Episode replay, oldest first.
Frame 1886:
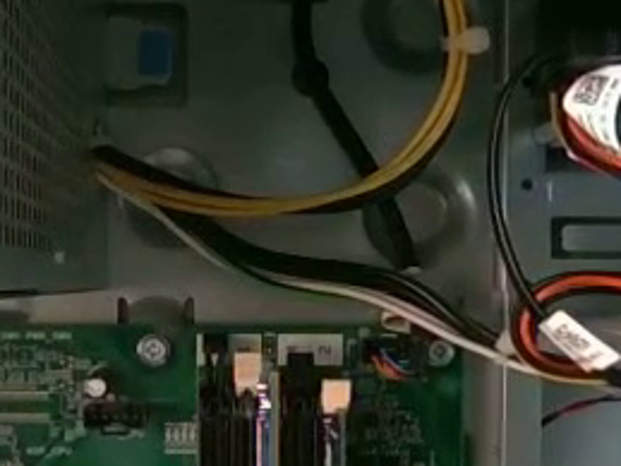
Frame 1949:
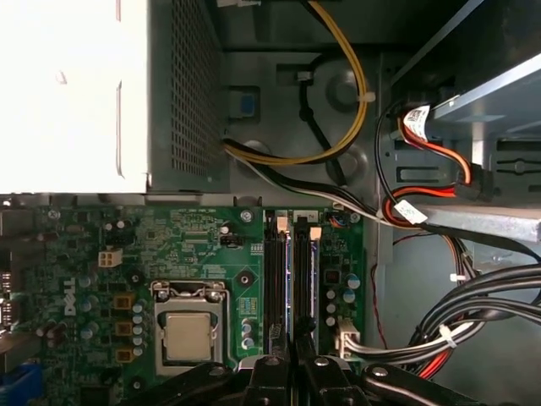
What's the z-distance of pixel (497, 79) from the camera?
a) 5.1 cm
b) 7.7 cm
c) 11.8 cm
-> c
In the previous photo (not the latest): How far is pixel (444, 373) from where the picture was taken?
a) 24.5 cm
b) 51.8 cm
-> a
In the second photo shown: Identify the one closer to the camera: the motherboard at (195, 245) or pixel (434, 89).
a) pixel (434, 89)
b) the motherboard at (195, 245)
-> a
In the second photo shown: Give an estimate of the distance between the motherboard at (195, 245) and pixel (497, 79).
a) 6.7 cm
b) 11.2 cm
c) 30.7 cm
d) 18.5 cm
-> d
